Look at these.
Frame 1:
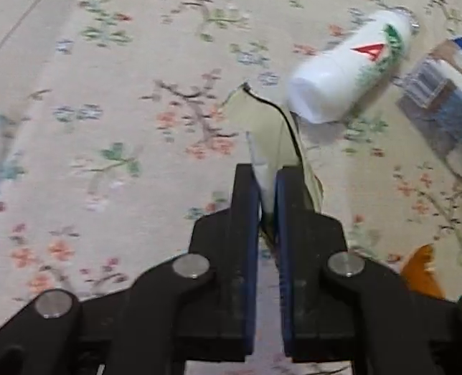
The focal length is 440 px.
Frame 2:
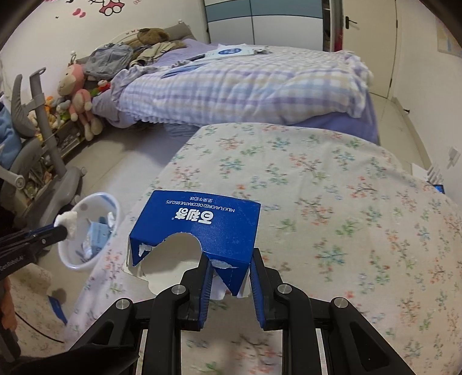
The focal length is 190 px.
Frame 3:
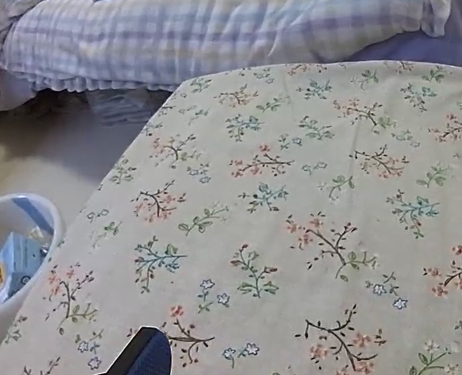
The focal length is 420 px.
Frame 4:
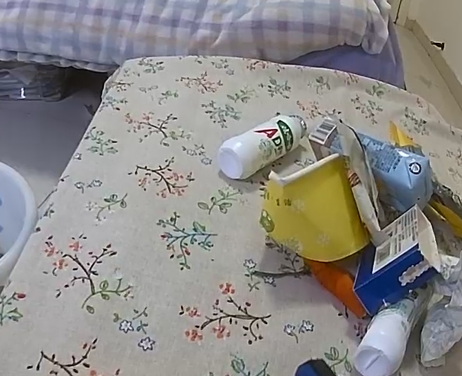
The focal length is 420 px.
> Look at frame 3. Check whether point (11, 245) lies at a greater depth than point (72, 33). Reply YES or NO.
NO.
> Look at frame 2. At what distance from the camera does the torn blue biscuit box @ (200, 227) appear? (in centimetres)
Approx. 11.9 centimeters.
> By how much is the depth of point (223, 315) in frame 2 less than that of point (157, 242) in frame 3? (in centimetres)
17.8 centimeters.
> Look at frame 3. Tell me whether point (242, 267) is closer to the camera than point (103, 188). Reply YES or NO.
YES.
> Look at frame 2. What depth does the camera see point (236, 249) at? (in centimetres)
Approx. 10.8 centimeters.
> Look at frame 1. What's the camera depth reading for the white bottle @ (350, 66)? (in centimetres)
Approx. 23.4 centimeters.
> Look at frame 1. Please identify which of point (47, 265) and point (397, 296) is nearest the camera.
Point (397, 296).
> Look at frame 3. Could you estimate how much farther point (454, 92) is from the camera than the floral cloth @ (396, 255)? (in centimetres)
Approx. 15.1 centimeters.
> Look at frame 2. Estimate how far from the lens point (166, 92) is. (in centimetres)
Approx. 61.9 centimeters.
